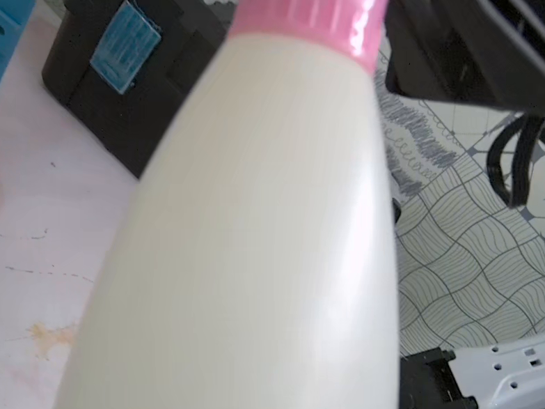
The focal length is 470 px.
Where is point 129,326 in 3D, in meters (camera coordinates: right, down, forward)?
(-0.021, 0.017, 0.067)

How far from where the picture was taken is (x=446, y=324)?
0.744 meters

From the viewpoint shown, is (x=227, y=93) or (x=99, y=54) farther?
(x=99, y=54)

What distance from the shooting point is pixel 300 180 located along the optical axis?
7.6 cm

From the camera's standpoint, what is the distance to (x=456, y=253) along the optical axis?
0.707 meters

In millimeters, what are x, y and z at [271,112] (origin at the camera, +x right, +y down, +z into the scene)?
(0, -14, 80)

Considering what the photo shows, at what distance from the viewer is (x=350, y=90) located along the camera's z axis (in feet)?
0.279

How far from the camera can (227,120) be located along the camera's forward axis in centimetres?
8.0

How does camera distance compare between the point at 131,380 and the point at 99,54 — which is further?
the point at 99,54

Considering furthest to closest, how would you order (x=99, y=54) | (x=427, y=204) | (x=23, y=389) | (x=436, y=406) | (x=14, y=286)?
(x=427, y=204) → (x=99, y=54) → (x=436, y=406) → (x=14, y=286) → (x=23, y=389)

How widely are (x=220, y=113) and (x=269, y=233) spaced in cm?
2.2

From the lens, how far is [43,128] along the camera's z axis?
1.616ft

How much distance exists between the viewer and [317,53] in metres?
0.086

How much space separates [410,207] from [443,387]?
0.339m

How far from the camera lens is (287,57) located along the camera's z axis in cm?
8.5

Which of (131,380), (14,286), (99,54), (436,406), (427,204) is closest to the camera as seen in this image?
(131,380)

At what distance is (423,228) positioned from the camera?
2.325 feet

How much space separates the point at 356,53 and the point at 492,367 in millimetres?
394

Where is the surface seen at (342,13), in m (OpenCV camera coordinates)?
(0.012, -0.030, 0.088)

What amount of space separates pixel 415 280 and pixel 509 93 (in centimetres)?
62.5

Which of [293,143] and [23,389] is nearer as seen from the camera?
[293,143]

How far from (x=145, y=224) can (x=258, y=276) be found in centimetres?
2.0

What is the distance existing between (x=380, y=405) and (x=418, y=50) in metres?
0.111
